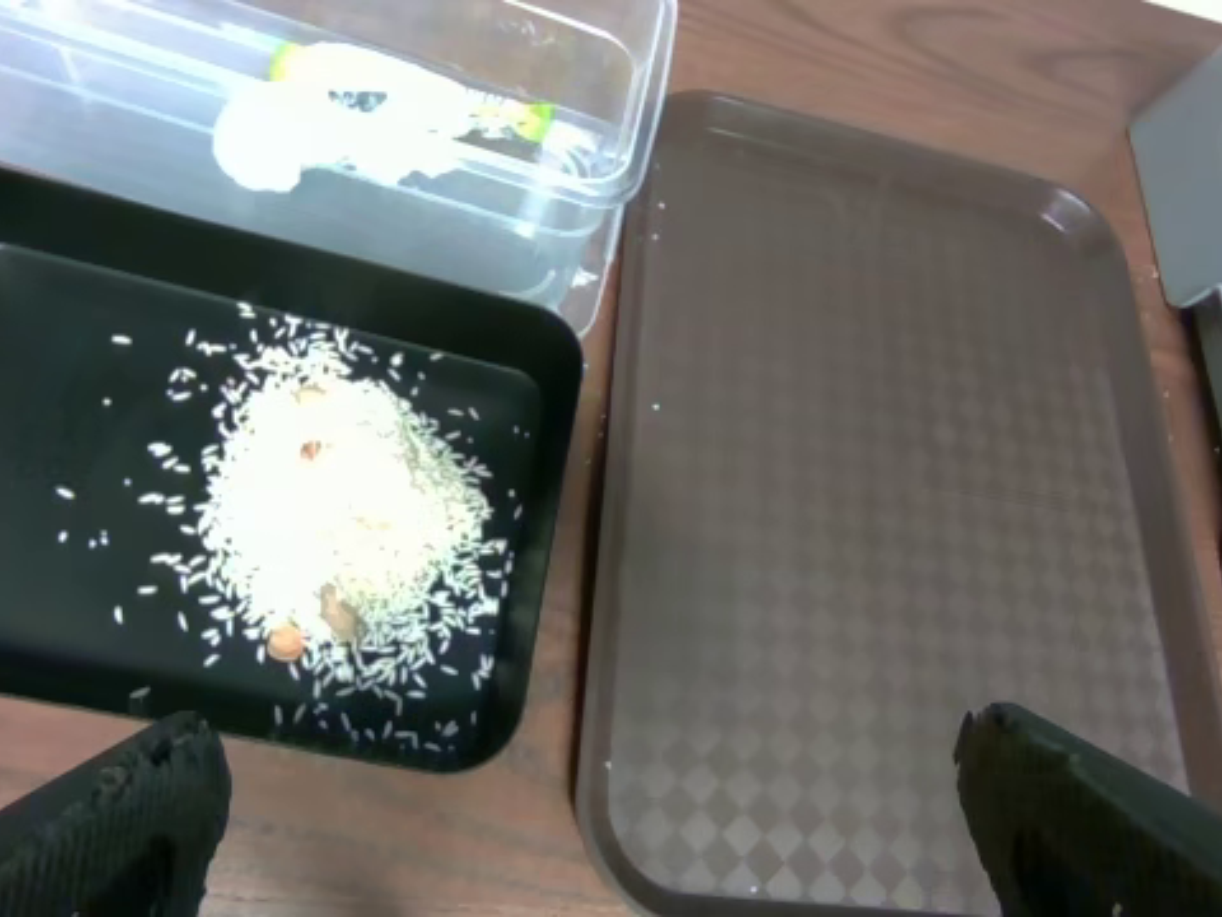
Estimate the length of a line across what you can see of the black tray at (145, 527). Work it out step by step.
Physical size ≈ 18.9 cm
Edges: (113, 708), (200, 222)
Size in the image = sqrt((200 - 113)^2 + (708 - 222)^2) = 494 px
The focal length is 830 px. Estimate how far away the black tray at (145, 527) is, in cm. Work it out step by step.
Distance = focal length * physical size / size in the image = 830 * 18.9 / 494 = 31.8 cm
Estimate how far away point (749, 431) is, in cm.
39.2
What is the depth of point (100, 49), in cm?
27.7
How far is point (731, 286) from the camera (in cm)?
42.3
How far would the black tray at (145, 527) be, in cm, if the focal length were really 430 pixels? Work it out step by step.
Distance = focal length * physical size / size in the image = 430 * 18.9 / 494 = 16.5 cm
